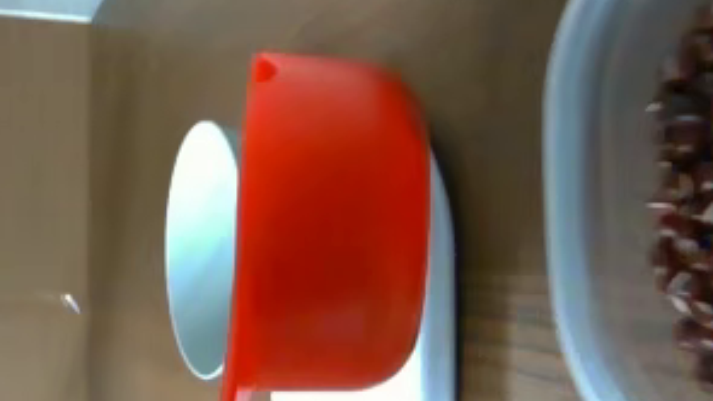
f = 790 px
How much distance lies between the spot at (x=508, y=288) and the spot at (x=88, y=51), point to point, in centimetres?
96.5 centimetres

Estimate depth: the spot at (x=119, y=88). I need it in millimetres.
931 millimetres

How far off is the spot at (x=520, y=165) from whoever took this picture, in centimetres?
30.4 centimetres

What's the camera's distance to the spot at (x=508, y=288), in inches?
12.1 inches

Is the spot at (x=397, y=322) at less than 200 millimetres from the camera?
Yes

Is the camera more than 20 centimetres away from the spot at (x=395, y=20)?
Yes

